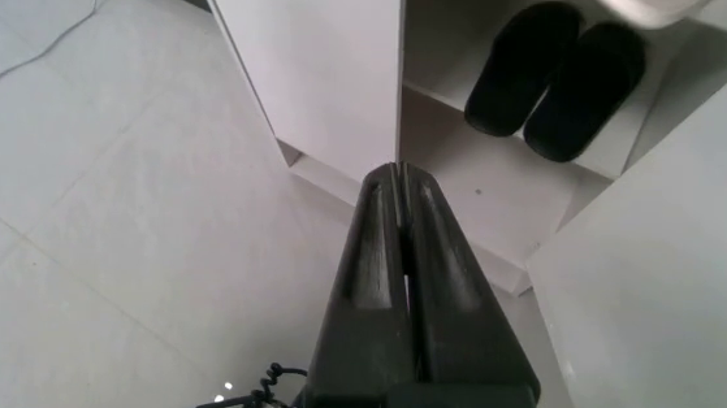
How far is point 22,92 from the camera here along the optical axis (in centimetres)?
112.2

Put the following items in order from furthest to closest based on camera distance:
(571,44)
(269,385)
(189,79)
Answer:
1. (189,79)
2. (269,385)
3. (571,44)

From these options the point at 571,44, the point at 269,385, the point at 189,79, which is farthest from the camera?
the point at 189,79

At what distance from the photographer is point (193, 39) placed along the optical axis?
112.2 centimetres

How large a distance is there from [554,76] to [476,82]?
0.095 metres

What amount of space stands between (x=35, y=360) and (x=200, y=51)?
0.794m

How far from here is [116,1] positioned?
1.203 meters

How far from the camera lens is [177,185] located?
96.3 centimetres

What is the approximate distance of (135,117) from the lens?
3.448ft

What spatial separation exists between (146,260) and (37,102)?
0.591m

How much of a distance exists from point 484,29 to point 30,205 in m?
1.039

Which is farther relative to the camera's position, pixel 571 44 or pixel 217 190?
pixel 217 190

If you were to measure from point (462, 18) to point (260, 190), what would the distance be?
0.556 m

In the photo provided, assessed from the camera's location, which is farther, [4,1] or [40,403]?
[4,1]

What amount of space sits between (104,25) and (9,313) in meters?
0.797

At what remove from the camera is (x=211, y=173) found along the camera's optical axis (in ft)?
3.182

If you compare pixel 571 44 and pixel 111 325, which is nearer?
pixel 571 44

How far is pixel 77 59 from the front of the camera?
1.154 meters

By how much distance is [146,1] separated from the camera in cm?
118.7

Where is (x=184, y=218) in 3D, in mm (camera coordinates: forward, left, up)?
(927, 393, -32)

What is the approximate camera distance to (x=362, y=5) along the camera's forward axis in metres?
0.359

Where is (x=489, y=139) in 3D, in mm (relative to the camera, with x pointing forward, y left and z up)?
(799, -239, 123)

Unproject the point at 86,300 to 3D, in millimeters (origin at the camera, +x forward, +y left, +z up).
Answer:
(876, 572, -200)
